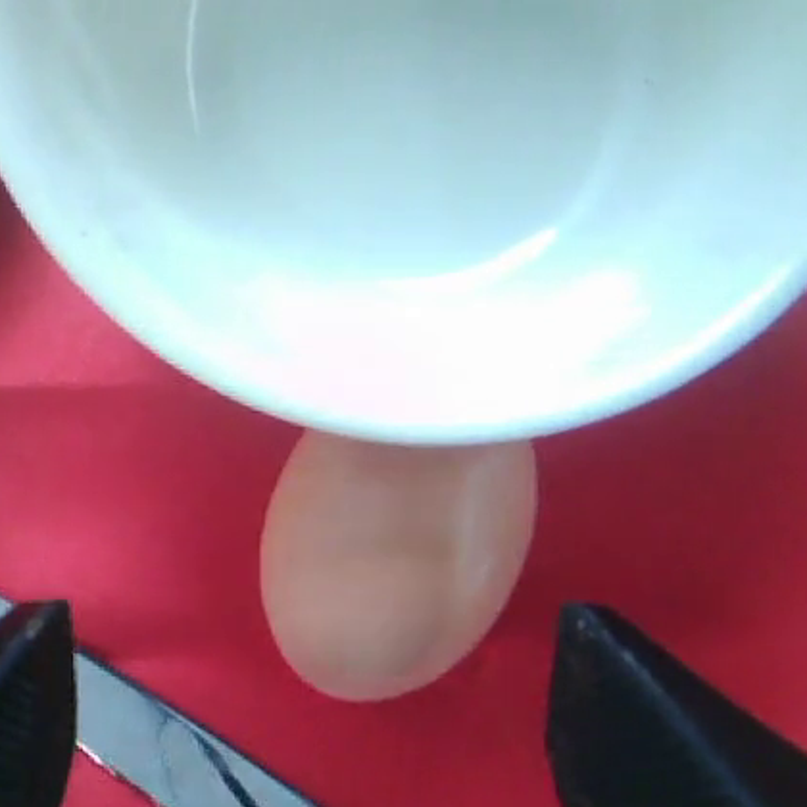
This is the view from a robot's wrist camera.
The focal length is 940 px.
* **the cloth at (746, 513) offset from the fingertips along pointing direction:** 2 in.
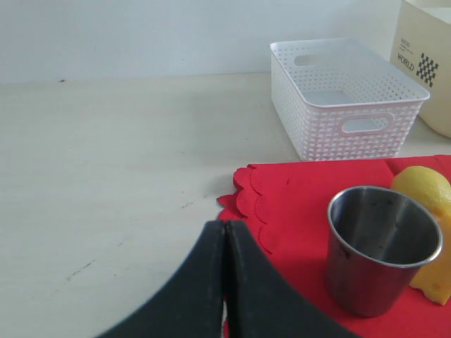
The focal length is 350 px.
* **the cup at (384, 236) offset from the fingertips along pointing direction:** 6 in.
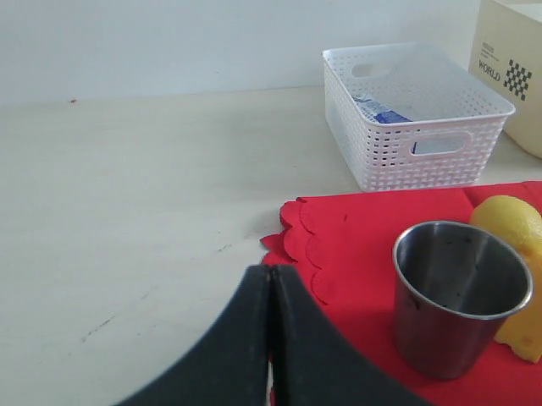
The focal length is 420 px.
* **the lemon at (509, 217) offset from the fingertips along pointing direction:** 8 in.
